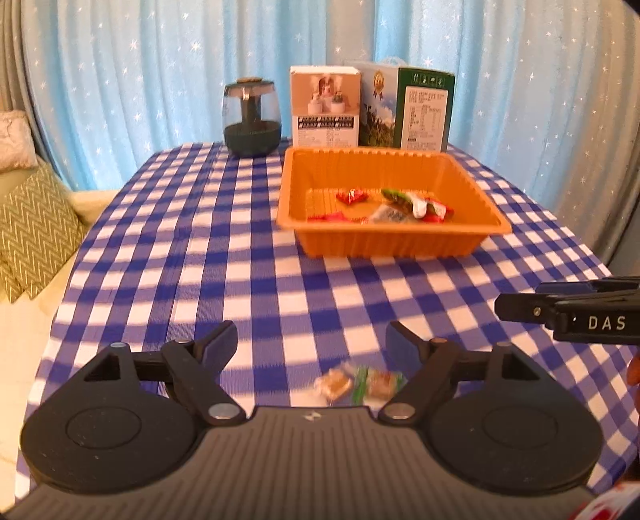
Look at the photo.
Of the point at 347,334 and the point at 210,99, the camera is farther from the point at 210,99.
Looking at the point at 402,29 and the point at 515,357, what sits nearer the lens is the point at 515,357.
Straight-line distance, the point at 347,334 to the point at 421,317: 0.08 m.
Along the camera's viewing axis, the point at 421,317 is 0.28 m out.
The camera is separated from the point at 371,130 by 0.58 m.
The point at 89,74 lies at roughly 0.72 m from the camera.
